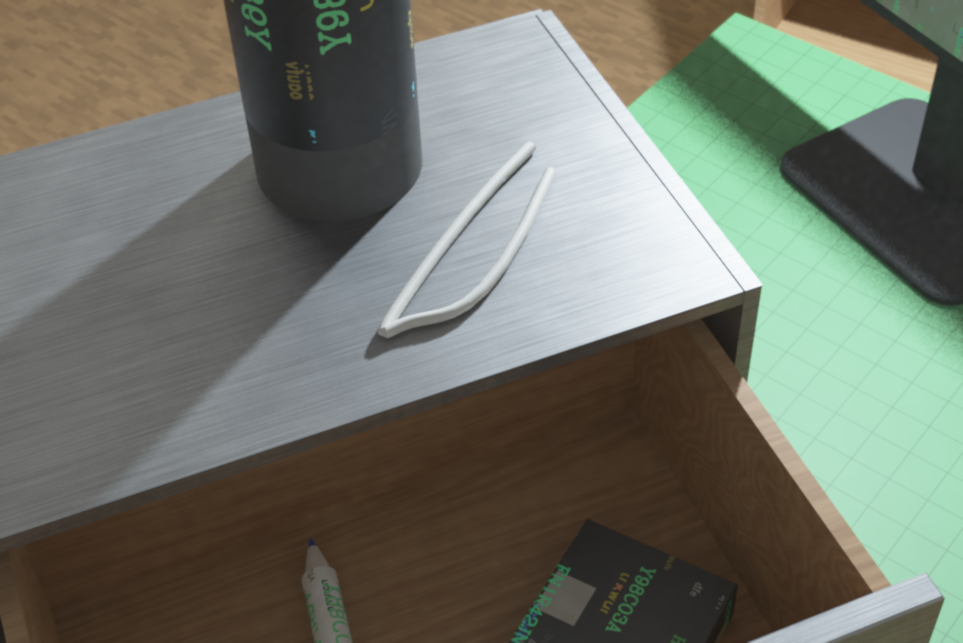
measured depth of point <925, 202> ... 127 cm
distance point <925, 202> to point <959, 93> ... 11 cm
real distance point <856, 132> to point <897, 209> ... 10 cm
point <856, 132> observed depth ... 133 cm
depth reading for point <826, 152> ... 132 cm
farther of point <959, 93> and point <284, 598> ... point <959, 93>
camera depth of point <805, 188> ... 129 cm
